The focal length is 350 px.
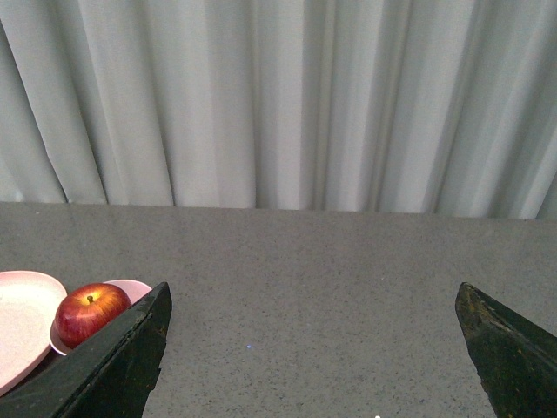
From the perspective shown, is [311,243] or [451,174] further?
[451,174]

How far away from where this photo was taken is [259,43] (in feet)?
1.928

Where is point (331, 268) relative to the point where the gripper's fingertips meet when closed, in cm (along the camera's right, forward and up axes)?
(7.5, 45.5, -6.6)

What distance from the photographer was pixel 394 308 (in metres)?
0.482

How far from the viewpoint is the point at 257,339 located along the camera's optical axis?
0.438 meters

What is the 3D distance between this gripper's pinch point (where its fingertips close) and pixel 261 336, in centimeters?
36.7

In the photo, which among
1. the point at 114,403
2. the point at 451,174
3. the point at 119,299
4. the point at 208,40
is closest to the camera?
the point at 114,403

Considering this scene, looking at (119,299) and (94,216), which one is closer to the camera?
(119,299)

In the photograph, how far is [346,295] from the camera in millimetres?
503

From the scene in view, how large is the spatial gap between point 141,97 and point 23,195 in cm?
37.2

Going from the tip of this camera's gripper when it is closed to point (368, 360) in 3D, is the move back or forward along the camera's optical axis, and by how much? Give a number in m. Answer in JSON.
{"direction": "forward", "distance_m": 0.311}

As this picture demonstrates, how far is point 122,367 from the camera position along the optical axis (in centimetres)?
7.4

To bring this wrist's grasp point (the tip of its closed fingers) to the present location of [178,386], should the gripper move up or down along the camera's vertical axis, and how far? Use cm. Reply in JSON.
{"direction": "down", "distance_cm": 17.1}

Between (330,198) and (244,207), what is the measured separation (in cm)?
18.8

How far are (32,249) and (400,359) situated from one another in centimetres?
62.0

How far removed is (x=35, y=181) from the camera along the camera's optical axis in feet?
2.347

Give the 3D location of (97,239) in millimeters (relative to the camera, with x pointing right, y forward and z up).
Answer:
(-333, 630, -47)

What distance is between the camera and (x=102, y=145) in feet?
2.236

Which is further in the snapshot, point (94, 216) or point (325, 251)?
point (94, 216)

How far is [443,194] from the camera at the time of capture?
2.446ft

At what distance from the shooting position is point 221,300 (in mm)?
497

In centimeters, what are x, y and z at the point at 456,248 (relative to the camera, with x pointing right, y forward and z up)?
(31.2, 60.7, -6.3)

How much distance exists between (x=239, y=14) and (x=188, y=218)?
14.73 inches

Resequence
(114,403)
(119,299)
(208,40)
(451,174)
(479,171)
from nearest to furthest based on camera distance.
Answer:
(114,403) < (119,299) < (208,40) < (479,171) < (451,174)

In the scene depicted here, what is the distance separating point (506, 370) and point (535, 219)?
2.564 feet

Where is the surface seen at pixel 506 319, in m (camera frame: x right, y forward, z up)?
(0.054, 0.081, -0.025)

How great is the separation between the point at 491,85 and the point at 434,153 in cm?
14.6
